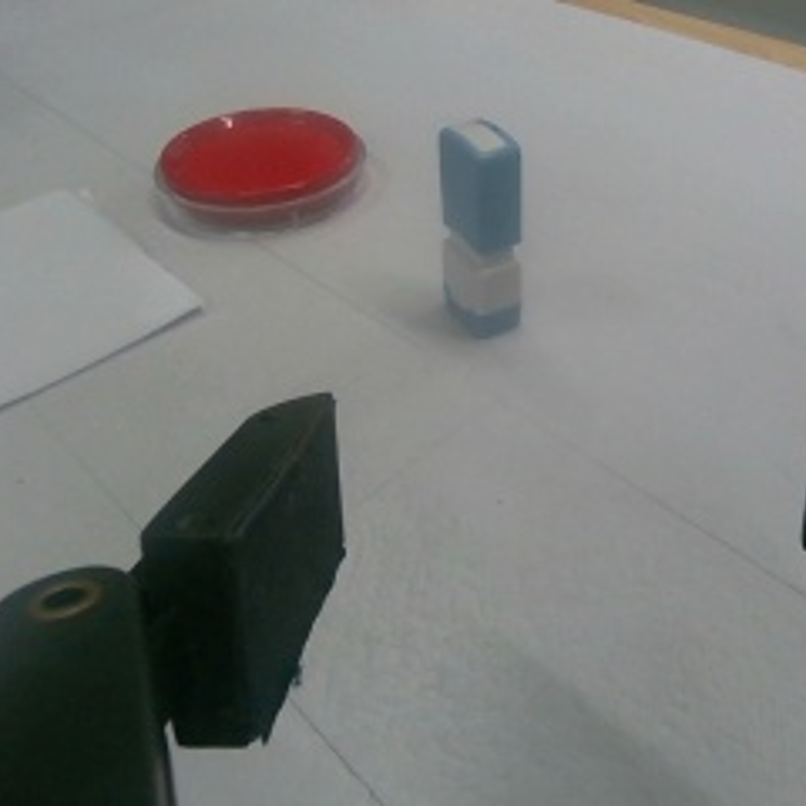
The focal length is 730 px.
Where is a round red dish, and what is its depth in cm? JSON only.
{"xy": [260, 162], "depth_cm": 28.2}
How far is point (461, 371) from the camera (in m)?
0.216
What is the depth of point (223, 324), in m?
0.231
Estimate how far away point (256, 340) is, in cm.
22.5
